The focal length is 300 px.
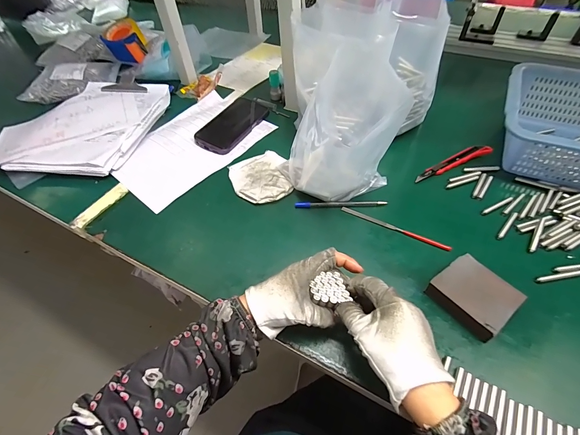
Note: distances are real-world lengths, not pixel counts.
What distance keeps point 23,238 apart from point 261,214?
58.15 inches

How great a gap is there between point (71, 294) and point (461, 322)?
1.861 m

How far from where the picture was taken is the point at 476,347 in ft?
1.100

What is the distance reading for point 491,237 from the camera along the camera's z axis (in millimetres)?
430

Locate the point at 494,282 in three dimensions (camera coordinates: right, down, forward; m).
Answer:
(0.241, 0.077, 0.356)

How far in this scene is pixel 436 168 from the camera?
513 millimetres

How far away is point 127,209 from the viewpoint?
0.502 metres

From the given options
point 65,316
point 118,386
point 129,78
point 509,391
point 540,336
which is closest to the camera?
point 118,386

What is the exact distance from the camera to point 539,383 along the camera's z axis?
0.305 m

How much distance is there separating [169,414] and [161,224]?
28.0 cm

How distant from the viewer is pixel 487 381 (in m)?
0.310

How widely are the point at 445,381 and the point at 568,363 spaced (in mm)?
188

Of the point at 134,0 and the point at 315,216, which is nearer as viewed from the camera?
the point at 315,216

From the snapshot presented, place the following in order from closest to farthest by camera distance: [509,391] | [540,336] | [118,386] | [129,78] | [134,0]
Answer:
[118,386] < [509,391] < [540,336] < [129,78] < [134,0]

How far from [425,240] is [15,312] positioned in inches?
74.40

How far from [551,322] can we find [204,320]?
1.286 feet

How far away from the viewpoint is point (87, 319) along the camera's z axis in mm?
1666

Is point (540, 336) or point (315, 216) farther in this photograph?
point (315, 216)

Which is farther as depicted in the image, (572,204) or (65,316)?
(65,316)

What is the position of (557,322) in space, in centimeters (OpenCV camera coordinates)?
(30.8, 12.1, 34.8)

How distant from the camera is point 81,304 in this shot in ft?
5.357

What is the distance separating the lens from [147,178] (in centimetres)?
54.2

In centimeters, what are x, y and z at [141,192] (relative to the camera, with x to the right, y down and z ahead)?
(-25.8, -4.4, 52.5)
